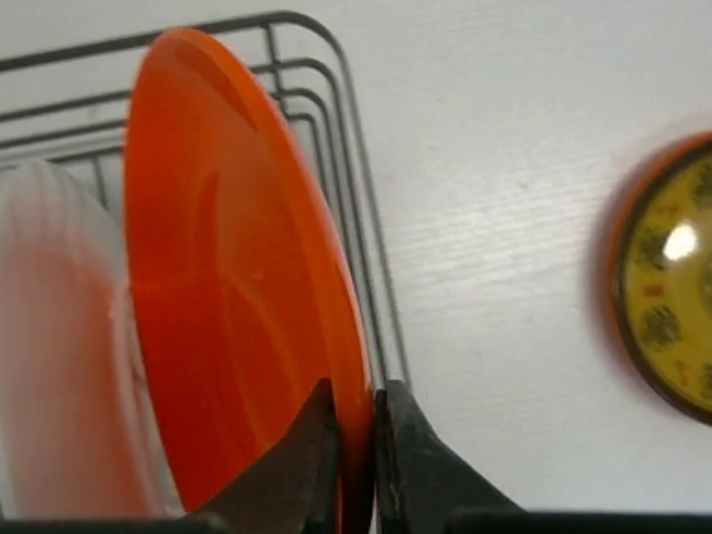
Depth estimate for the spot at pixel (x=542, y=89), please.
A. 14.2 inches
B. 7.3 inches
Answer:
A.
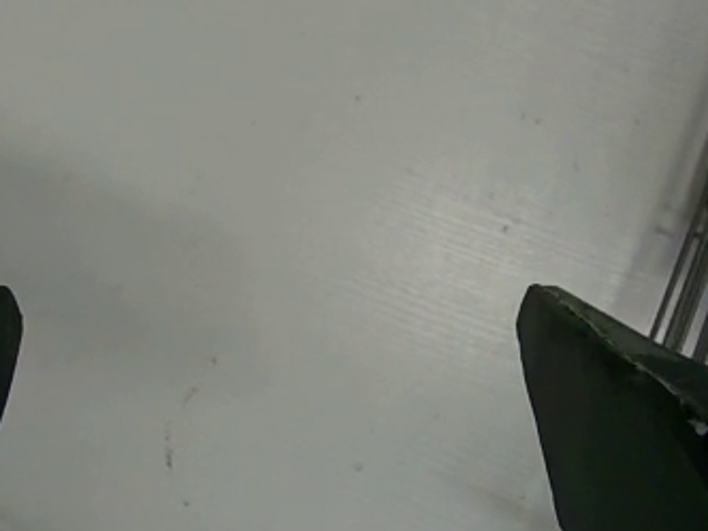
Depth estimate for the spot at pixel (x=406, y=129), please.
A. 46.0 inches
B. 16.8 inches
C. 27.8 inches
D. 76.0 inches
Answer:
B.
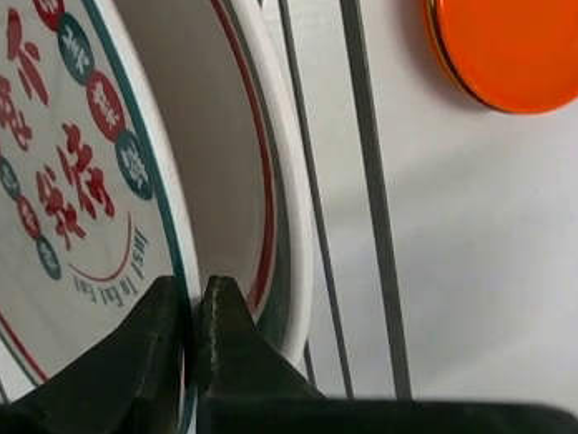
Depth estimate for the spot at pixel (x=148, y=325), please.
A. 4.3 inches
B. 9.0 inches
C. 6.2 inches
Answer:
A.
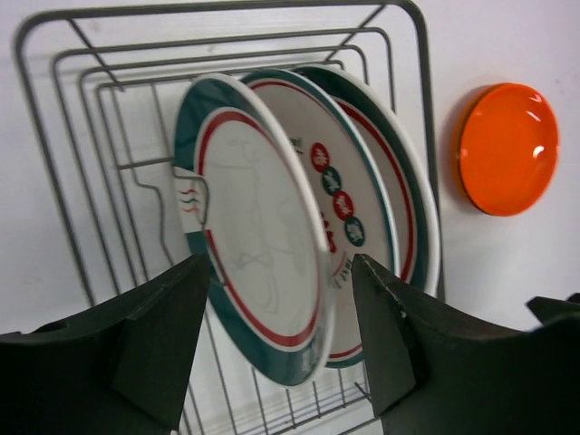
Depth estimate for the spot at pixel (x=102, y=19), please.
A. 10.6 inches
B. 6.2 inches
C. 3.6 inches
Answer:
A.
